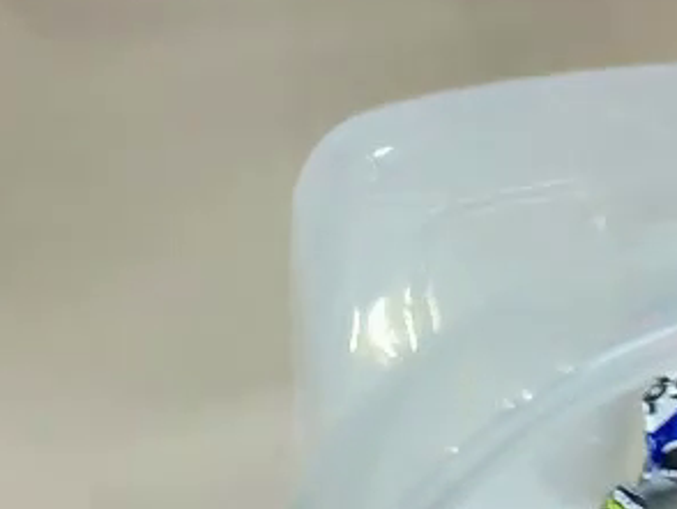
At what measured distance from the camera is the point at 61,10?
30.7cm

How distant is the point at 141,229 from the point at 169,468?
0.14 metres

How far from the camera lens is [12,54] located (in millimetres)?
308

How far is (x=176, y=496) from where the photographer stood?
0.43 m

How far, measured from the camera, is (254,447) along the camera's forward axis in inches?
16.93

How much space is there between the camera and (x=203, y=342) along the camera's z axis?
0.39m

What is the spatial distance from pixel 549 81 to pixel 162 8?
17.5cm

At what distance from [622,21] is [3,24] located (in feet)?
0.90

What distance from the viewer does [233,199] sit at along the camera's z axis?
36.4cm

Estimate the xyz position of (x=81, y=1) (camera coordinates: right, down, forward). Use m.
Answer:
(-0.098, -0.102, 0.307)

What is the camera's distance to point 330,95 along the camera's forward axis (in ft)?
1.16

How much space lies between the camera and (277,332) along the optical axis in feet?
1.31

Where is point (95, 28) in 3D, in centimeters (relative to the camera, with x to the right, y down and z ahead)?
(-9.4, -9.1, 31.4)

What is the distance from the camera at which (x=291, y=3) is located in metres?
0.33

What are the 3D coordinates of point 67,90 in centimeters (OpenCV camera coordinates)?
(-10.7, -6.8, 32.2)
